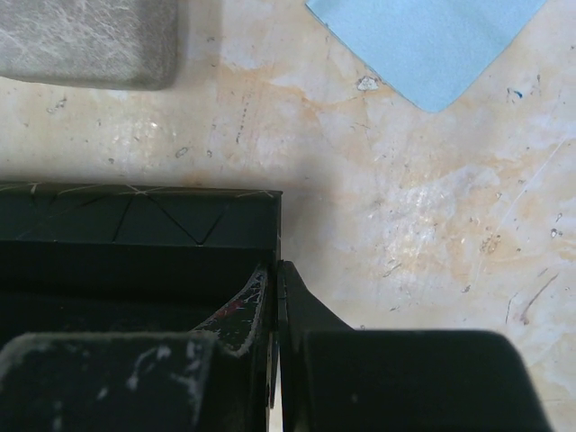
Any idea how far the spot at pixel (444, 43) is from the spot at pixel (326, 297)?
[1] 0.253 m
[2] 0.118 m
[2] 0.118 m

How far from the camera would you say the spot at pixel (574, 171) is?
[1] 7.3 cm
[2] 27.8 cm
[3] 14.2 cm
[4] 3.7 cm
[3] 14.2 cm

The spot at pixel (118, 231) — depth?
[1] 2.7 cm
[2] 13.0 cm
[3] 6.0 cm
[2] 13.0 cm

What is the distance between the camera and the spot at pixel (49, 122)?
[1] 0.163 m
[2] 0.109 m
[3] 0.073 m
[1] 0.163 m

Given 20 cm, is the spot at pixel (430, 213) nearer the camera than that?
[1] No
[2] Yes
[2] Yes

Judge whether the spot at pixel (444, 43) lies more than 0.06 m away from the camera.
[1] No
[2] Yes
[2] Yes

